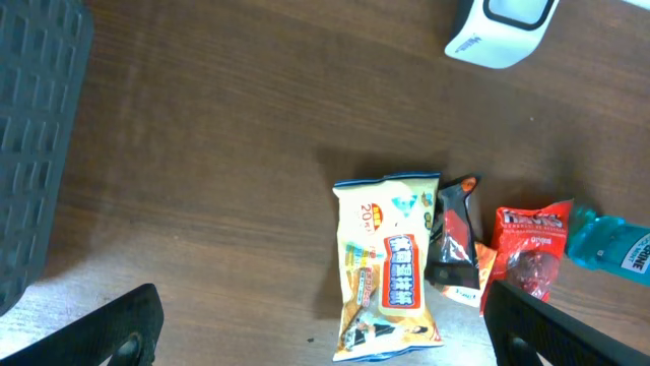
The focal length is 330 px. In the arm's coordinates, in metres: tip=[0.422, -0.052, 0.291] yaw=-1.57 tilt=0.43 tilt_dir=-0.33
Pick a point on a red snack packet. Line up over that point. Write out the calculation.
Red snack packet: at (531, 230)
Where the gripper would land: (288, 199)
Gap right in the picture ≈ 0.292 m
Gap up in the picture ≈ -0.035 m
Picture right, in the arm's axes = (cos(yaw), sin(yaw)) = (cos(-1.57), sin(-1.57)) = (0.001, -1.000)
Picture up, in the arm's axes = (-sin(yaw), cos(yaw)) = (1.000, 0.001)
Move = gap right × picture right + gap up × picture up = 0.292 × (0.001, -1.000) + (-0.035) × (1.000, 0.001) = (-0.035, -0.292) m
Target = tip + move = (0.422, -0.052) + (-0.035, -0.292) = (0.387, -0.344) m
Length of the move = √((-0.035)² + (-0.292)²) = 0.294 m
Already lined up (within 0.02 m)? 0.294 ≥ 0.02, so no
